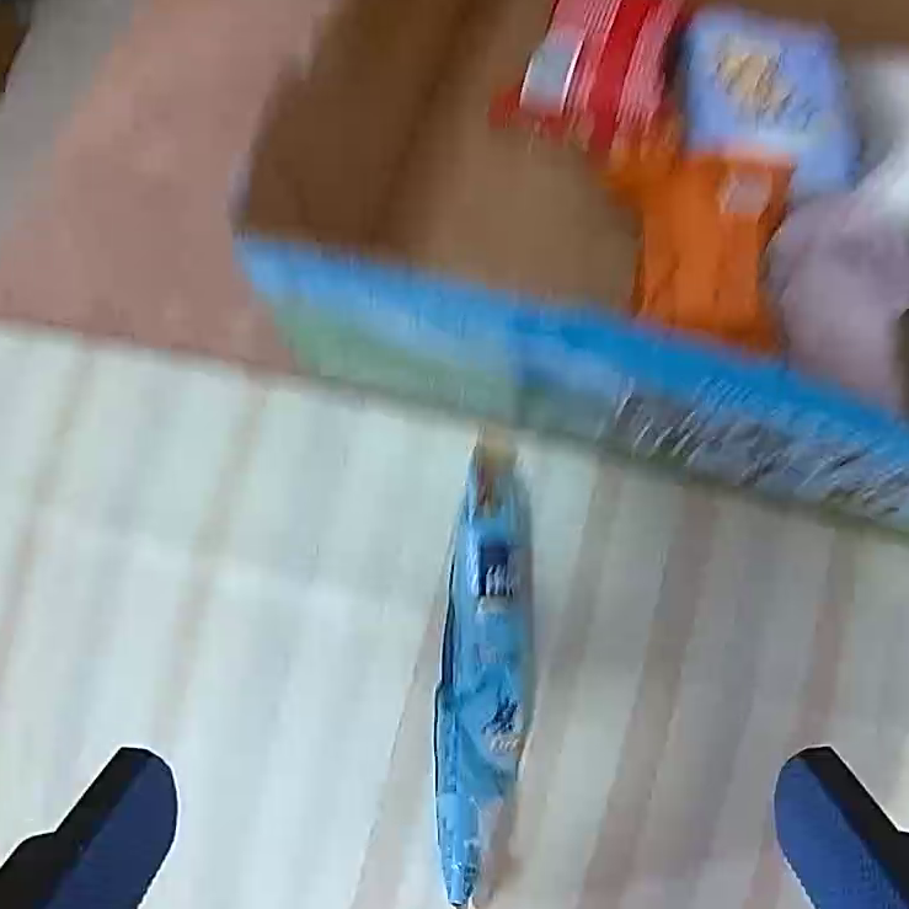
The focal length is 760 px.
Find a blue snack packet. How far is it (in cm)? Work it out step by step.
Pixel: (482, 700)
Edges: (437, 685), (531, 688)
Size in pixels = √((531 - 437)² + (688 - 685)²) = 94 px
Physical size ≈ 3.1 cm
Depth = focal length × physical size / size in pixels = 760 × 3.1 / 94 = 25.1 cm
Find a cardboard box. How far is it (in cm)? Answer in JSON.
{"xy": [442, 256], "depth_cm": 28.1}
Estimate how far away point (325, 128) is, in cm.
20.2
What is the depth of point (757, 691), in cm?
26.4
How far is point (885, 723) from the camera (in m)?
0.261
